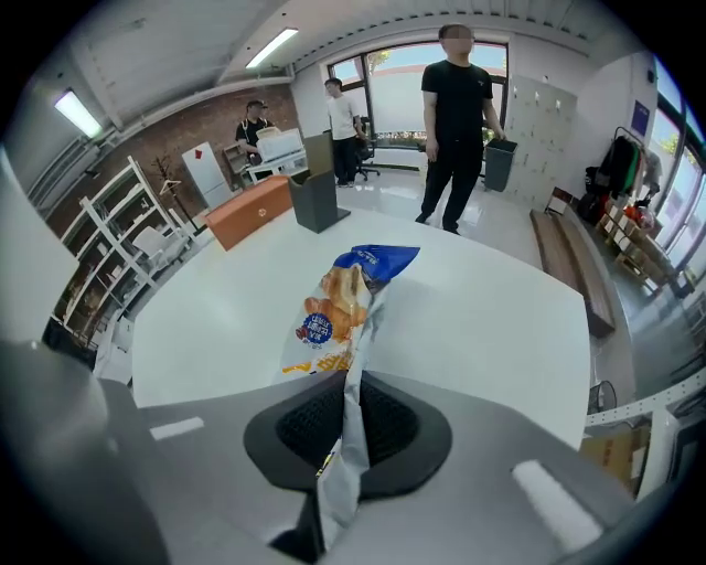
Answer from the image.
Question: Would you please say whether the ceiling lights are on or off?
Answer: Switched on

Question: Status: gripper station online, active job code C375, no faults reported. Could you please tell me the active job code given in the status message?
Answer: C375

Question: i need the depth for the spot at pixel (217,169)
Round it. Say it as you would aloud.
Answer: two hundred nineteen centimetres

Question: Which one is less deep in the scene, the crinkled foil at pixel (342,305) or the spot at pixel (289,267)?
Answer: the crinkled foil at pixel (342,305)

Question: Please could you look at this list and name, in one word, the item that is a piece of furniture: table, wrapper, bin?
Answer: Table

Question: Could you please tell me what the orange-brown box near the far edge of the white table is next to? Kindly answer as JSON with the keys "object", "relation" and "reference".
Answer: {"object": "orange-brown box", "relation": "next to", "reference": "dark grey holder"}

